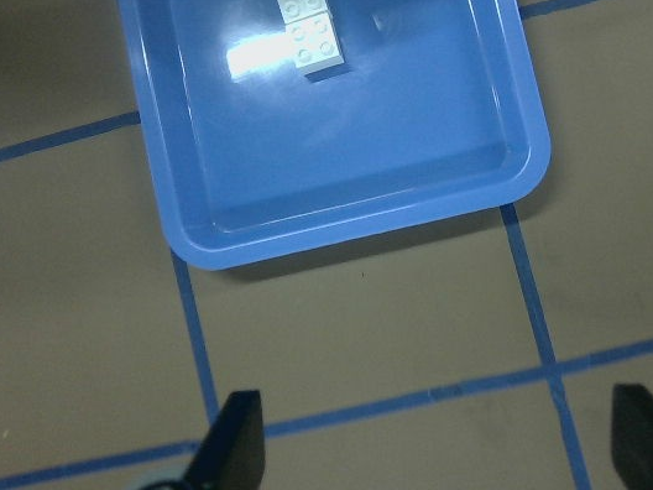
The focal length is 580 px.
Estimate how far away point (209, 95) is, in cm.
42.3
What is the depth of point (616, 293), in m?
0.39
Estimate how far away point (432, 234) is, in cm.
40.2
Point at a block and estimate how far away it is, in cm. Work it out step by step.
Pixel: (312, 35)
Opposite edges: (306, 19), (322, 68)
Size in pixels = √((322 - 306)² + (68 - 19)²) = 52 px
Physical size ≈ 3.5 cm
Depth = focal length · physical size / size in pixels = 580 · 3.5 / 52 = 39.0 cm
